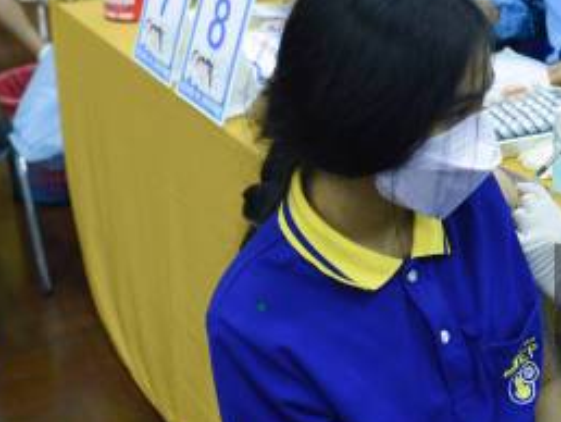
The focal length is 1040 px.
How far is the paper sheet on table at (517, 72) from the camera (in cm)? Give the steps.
Opposite edges: (492, 80), (549, 80)
Actual size ≈ 10.3 cm
Size in pixels = 549 - 492 = 57 px
Depth = focal length · actual size / size in pixels = 1040 · 10.3 / 57 = 187.9 cm
